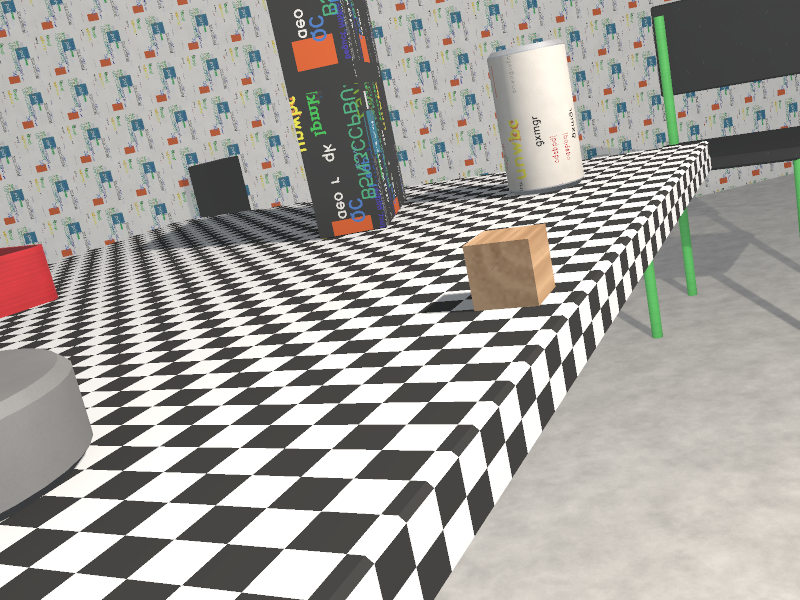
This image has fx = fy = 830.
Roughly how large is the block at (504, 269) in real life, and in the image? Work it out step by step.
Actual size ≈ 4.1 cm
Endpoints: (468, 275), (550, 262)
Size in the image = √((550 − 468)² + (275 − 262)²) = 83 px
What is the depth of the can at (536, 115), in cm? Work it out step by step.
Actual size ≈ 12.1 cm
Endpoints: (524, 45), (549, 191)
Size in the image = √((549 − 524)² + (191 − 45)²) = 148 px
Depth = focal length × actual size / size in the image = 830 × 12.1 / 148 = 67.9 cm
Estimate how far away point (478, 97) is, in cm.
371.7
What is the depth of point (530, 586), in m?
1.256
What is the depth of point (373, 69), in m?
0.769
